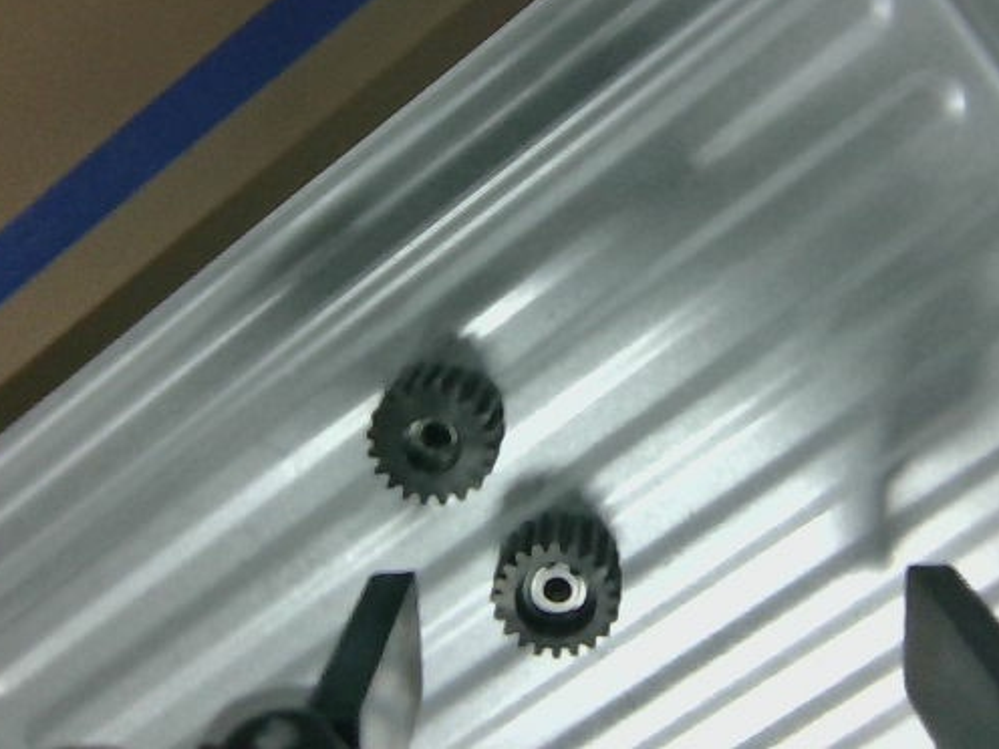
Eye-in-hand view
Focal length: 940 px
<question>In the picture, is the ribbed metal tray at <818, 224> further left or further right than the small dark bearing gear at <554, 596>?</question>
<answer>Right.</answer>
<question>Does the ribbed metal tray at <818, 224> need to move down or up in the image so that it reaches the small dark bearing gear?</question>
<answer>Down.</answer>
